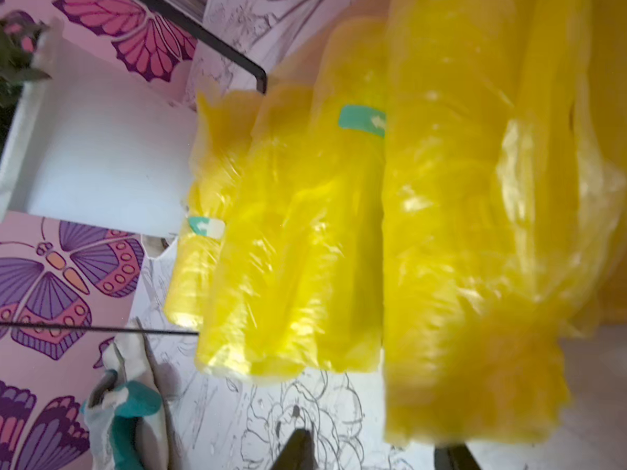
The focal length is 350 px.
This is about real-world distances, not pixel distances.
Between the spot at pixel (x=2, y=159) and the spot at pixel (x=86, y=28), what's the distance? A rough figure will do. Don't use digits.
Three hundred thirty-four millimetres.
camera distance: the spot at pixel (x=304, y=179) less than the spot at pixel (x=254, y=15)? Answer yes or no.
Yes.
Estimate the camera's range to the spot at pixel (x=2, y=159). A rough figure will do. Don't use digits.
Two hundred eighty-five millimetres.
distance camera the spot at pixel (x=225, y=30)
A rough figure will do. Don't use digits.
Four hundred fifty-eight millimetres.
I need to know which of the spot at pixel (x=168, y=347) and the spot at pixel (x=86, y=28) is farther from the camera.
The spot at pixel (x=86, y=28).
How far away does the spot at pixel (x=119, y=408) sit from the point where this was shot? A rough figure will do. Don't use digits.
Three hundred forty millimetres.
